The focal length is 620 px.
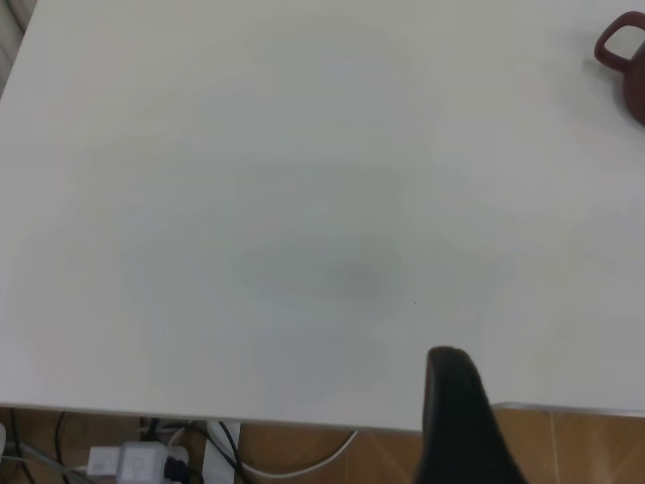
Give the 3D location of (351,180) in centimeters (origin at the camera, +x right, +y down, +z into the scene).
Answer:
(1.9, -6.0, 53.6)

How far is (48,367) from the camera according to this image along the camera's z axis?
0.466 m

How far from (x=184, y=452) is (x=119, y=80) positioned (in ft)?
2.720

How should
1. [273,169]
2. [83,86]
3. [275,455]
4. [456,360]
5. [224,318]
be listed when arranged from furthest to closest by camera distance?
[275,455], [83,86], [273,169], [224,318], [456,360]

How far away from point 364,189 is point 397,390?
0.175 meters

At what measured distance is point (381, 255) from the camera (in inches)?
19.92

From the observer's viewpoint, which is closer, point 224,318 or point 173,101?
point 224,318

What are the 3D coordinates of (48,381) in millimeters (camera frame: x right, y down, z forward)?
(-208, 98, 462)

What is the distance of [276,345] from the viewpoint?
0.474 meters

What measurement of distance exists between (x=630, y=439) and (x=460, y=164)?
98.5cm

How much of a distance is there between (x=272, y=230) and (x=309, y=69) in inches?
6.82

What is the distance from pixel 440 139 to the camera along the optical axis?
0.554 meters

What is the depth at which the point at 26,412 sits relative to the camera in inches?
50.11

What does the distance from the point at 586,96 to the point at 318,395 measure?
1.207 feet

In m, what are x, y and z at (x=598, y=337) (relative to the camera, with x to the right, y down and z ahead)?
(0.206, 0.068, 0.478)

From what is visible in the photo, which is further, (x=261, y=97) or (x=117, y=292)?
(x=261, y=97)

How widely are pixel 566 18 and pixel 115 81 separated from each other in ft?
1.442

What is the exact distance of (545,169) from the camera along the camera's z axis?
54.1 centimetres

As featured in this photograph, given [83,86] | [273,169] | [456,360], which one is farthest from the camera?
[83,86]

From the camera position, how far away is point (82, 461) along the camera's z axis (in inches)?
48.30

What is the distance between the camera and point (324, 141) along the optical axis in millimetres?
552

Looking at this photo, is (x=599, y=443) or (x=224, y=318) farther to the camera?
(x=599, y=443)

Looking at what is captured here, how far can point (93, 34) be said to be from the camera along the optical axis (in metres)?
0.603
